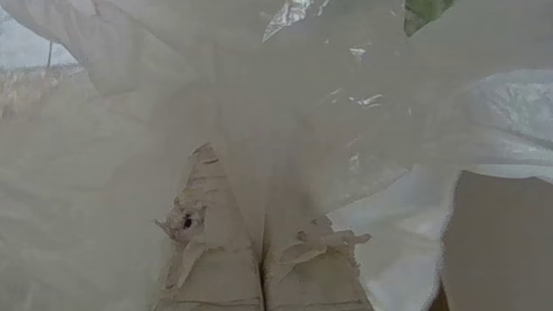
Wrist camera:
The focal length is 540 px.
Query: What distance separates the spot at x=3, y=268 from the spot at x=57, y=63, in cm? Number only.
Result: 35.9
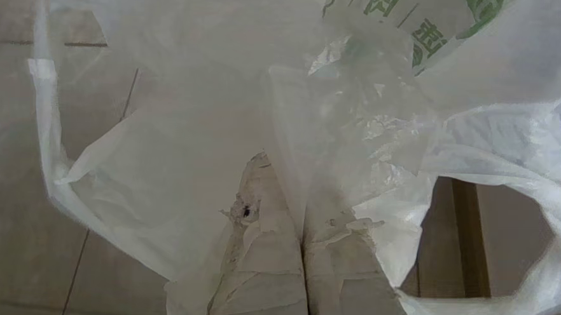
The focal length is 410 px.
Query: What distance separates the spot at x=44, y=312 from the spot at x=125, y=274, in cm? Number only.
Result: 15.4
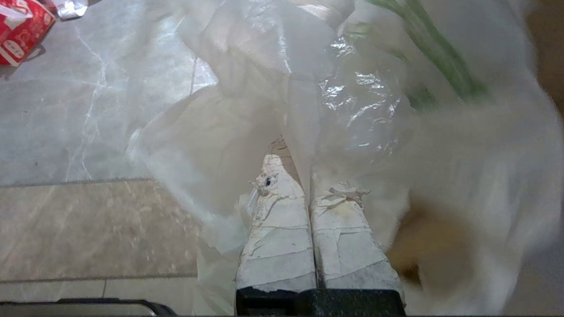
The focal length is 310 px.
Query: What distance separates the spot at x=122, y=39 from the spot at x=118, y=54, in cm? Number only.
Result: 7.1
